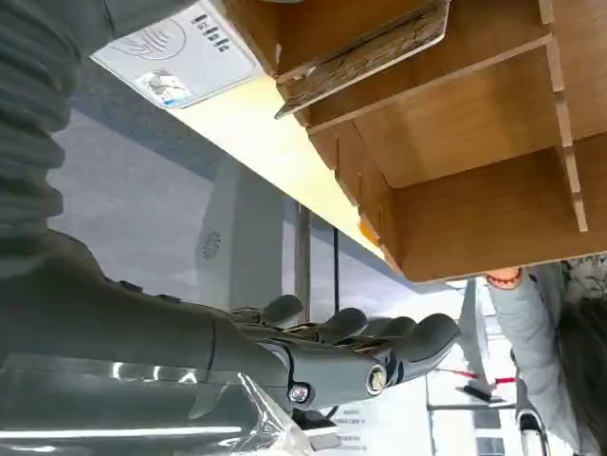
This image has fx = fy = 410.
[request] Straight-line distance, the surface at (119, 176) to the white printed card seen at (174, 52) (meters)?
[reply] approximately 1.803 meters
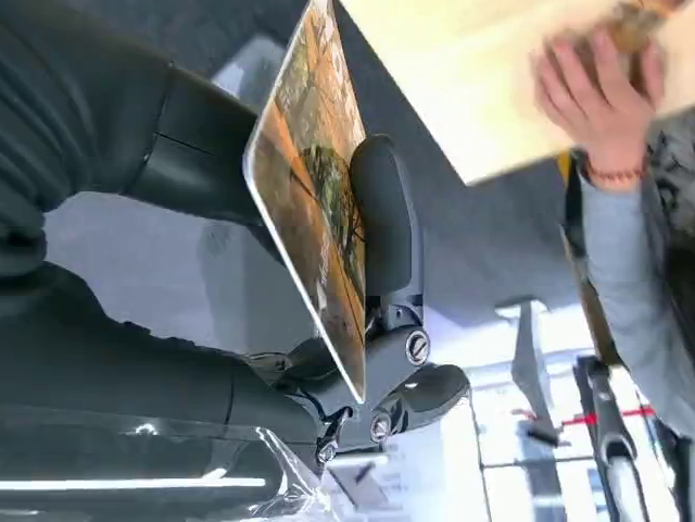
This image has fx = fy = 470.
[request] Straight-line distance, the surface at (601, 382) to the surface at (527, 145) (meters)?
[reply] approximately 1.390 meters
